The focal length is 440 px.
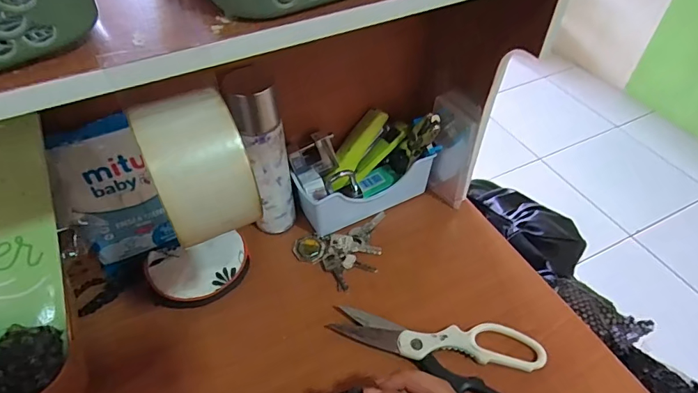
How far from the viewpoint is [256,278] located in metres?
0.477

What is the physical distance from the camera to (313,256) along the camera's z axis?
0.492 metres

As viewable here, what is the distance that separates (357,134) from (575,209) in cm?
142.0

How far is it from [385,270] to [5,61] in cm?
37.6

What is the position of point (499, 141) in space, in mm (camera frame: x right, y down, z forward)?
(638, -232, 1887)

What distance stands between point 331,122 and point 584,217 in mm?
1438

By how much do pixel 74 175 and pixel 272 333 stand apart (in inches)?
9.03

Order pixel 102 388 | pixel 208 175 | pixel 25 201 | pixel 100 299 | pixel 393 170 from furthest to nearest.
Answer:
pixel 393 170 → pixel 100 299 → pixel 102 388 → pixel 25 201 → pixel 208 175

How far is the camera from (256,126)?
0.411 meters

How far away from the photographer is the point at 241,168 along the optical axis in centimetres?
23.6

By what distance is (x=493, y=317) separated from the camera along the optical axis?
45.2 cm

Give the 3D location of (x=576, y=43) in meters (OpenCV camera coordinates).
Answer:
(1.033, -0.694, 2.016)

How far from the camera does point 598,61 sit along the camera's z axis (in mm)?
1969

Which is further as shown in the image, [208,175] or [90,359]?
[90,359]

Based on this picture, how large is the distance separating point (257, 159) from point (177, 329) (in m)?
0.181

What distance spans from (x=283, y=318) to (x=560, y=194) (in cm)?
151.7

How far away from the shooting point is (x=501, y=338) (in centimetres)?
42.4

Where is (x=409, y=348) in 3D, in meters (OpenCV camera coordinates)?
(0.056, 0.141, 0.413)

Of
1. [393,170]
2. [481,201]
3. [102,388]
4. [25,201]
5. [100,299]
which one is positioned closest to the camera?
[25,201]

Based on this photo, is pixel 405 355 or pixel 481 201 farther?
pixel 481 201

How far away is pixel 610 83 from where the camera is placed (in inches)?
77.09

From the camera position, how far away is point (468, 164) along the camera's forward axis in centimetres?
48.9
